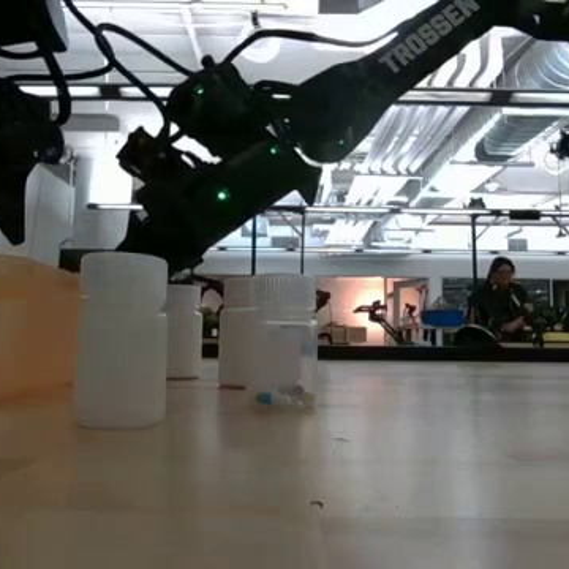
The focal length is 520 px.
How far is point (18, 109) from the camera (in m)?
0.443
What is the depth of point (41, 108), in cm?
46.5
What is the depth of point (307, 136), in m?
0.432
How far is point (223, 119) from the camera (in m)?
0.443
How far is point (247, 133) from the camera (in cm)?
46.2
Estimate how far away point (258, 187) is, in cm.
43.4
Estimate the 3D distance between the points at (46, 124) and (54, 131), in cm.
0.8
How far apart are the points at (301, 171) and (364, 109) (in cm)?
7.2
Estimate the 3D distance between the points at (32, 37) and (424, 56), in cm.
31.5
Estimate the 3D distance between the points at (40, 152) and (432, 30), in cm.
32.9
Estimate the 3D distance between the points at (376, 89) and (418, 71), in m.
0.043
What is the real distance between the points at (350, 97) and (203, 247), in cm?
18.1
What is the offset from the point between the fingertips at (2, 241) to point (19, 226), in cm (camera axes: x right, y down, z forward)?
2.7, -1.0, -2.2
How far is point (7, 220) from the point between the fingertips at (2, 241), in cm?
4.4
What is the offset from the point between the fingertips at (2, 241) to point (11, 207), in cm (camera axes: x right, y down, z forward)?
2.7, -2.5, -3.5
